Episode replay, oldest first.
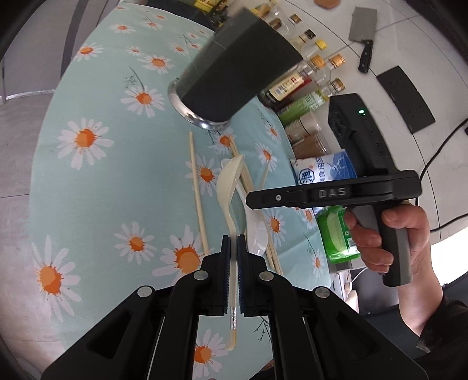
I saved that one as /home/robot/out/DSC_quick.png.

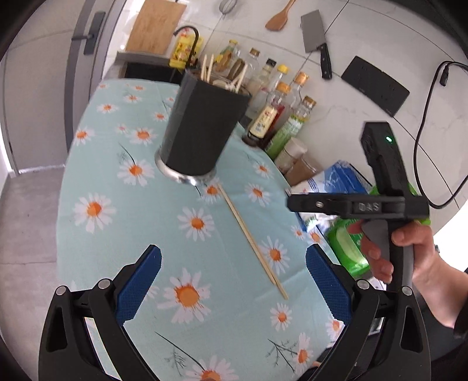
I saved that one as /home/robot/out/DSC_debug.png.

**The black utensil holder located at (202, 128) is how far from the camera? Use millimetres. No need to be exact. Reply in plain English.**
Maybe 231 mm.

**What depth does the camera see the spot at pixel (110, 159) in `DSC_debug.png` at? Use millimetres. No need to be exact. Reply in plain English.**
Estimated at 243 mm.

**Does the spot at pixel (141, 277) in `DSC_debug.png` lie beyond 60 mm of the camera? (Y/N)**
Y.

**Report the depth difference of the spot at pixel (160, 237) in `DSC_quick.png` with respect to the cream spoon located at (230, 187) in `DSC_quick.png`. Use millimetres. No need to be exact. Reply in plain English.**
26 mm farther.

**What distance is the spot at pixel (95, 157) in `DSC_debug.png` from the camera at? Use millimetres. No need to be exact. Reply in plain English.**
229 mm.

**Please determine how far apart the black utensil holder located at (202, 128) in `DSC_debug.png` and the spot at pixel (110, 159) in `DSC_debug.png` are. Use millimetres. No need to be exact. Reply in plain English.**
That's roughly 166 mm.

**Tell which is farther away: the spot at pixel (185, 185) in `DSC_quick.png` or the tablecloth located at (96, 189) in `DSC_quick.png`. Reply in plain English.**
The spot at pixel (185, 185) in `DSC_quick.png` is farther.

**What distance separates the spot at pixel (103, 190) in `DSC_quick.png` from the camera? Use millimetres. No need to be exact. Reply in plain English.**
The depth is 129 mm.

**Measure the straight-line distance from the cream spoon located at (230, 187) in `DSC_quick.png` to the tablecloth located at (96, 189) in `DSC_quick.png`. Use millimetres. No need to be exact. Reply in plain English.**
I get 118 mm.

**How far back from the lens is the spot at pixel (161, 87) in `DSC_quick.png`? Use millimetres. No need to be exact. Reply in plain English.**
About 213 mm from the camera.

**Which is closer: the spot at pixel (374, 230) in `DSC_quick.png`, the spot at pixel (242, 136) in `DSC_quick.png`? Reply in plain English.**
The nearer one is the spot at pixel (374, 230) in `DSC_quick.png`.

